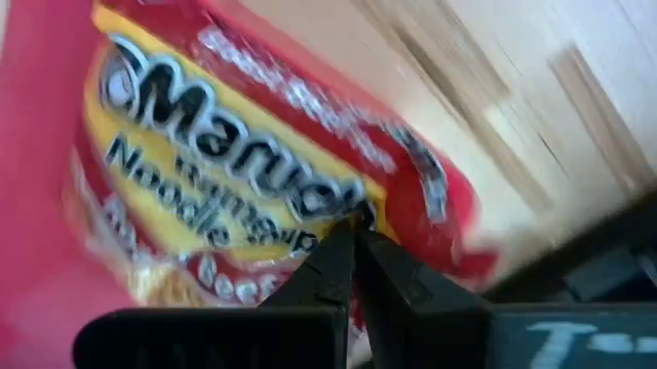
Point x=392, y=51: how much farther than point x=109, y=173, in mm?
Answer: 31 millimeters, approximately.
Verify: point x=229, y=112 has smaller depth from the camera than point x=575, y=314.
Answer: No
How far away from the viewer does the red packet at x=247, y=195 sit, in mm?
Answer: That's 108 millimeters.
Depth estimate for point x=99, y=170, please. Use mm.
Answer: I'd say 110 millimeters.
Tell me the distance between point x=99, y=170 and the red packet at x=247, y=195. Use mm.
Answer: approx 50 millimeters
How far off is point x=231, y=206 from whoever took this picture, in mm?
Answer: About 110 millimeters from the camera.
